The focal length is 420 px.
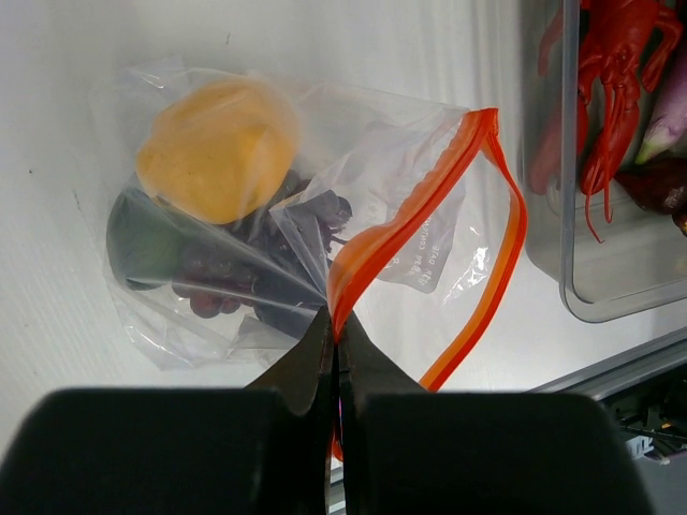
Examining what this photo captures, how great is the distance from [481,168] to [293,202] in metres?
0.171

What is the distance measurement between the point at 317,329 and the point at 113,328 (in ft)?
0.893

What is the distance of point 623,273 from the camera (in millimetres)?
377

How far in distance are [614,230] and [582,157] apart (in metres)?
0.091

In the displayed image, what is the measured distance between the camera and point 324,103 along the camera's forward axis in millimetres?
318

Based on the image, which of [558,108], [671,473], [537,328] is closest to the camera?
[558,108]

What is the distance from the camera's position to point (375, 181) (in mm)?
354

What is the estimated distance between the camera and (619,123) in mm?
353

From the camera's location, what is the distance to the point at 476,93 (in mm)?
344

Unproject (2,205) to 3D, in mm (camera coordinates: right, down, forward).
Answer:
(-234, -38, 283)

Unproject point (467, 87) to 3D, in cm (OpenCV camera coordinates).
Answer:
(10.0, -14.3, 34.1)

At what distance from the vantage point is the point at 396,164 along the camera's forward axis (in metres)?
0.355

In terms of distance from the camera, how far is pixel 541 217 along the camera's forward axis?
1.285ft

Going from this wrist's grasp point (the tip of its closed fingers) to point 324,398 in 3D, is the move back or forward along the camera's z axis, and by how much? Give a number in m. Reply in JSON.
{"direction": "back", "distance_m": 0.078}

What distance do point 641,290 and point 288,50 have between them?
33.9cm

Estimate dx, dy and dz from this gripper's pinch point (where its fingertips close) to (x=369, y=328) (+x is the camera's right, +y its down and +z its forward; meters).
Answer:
(0.025, 0.043, 0.235)

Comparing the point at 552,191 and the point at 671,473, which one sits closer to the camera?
the point at 552,191

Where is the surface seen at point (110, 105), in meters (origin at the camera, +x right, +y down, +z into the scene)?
(-0.160, -0.106, 0.282)

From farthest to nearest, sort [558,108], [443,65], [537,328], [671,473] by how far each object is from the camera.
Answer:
[671,473] > [537,328] > [443,65] > [558,108]

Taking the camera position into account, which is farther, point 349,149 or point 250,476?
point 349,149

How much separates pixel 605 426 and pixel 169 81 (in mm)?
321

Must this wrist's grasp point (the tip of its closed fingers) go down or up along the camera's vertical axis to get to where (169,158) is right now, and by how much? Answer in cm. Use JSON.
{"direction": "up", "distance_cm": 8.1}

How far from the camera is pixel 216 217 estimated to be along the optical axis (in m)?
0.258

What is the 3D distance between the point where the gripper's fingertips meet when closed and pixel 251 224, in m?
0.157

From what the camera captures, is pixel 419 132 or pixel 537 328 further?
pixel 537 328

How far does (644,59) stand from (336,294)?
0.397 metres

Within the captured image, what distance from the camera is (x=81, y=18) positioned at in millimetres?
264
